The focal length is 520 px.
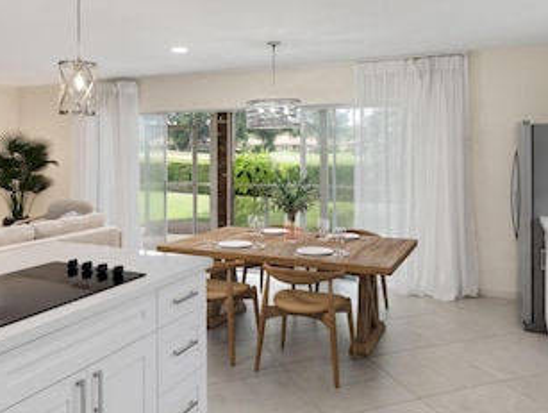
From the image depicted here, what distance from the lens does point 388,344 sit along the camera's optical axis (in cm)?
401

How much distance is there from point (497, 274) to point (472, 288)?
29cm

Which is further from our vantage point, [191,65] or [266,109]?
[191,65]

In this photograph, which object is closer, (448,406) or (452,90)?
(448,406)

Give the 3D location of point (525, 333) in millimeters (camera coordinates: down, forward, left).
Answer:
(953, 4188, -1951)

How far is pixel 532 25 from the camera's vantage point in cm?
389

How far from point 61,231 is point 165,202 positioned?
2588 mm

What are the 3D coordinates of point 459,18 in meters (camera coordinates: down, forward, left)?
(-1.38, 3.66, -1.36)

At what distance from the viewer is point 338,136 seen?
18.9 ft

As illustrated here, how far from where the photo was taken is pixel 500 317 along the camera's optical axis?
4568 millimetres

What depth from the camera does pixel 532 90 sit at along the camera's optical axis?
477 centimetres

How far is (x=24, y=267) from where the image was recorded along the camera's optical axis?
2479mm

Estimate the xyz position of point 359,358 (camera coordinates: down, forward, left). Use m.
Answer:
(1.01, 3.74, -0.59)

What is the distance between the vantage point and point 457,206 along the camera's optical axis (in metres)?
5.09

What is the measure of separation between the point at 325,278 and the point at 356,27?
1.94 m

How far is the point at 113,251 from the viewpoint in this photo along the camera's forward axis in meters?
2.84

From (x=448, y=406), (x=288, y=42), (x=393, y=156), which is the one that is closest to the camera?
(x=448, y=406)

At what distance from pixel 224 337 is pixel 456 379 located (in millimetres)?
1713

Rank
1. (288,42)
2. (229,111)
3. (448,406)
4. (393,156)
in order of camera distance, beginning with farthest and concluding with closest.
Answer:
(229,111)
(393,156)
(288,42)
(448,406)

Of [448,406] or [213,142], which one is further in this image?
[213,142]

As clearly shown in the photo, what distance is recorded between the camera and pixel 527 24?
383 centimetres

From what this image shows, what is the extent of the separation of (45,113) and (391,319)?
228 inches

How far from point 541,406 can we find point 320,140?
3.56 metres
